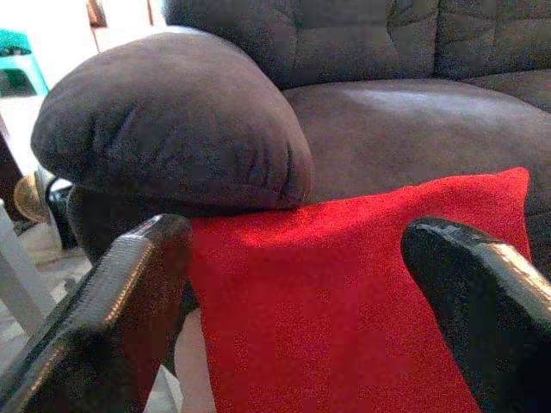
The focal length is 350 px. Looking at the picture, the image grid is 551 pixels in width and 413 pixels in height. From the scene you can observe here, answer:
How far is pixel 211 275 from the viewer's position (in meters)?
0.33

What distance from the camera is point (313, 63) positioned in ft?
2.62

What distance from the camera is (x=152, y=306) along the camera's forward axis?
7.2 cm

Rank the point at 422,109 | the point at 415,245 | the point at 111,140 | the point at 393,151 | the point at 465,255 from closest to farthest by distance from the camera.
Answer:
the point at 465,255 < the point at 415,245 < the point at 111,140 < the point at 393,151 < the point at 422,109

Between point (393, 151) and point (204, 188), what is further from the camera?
point (393, 151)

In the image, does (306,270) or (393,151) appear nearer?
(306,270)

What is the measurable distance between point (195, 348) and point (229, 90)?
11.20 inches

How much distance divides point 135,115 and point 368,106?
41.8cm

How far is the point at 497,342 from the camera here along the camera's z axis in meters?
0.07

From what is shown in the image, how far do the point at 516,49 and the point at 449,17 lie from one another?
0.19 meters

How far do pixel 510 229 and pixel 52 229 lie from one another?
42.60 inches

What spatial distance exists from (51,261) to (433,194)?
3.314ft

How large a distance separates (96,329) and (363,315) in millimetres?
279

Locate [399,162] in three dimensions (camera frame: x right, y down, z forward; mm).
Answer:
(160, -58, 456)

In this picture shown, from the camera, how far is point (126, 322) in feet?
0.20

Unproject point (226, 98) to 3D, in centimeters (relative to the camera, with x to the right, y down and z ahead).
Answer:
(-4.6, -9.8, 31.6)

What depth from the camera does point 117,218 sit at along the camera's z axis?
0.35m

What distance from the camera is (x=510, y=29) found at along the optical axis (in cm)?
87.9

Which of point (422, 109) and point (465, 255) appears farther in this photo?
point (422, 109)

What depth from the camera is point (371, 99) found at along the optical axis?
62.0 cm

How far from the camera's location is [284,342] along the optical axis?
1.005 ft

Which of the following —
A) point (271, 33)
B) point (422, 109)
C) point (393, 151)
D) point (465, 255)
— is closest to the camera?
point (465, 255)

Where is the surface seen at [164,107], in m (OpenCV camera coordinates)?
(-0.095, -0.083, 0.291)
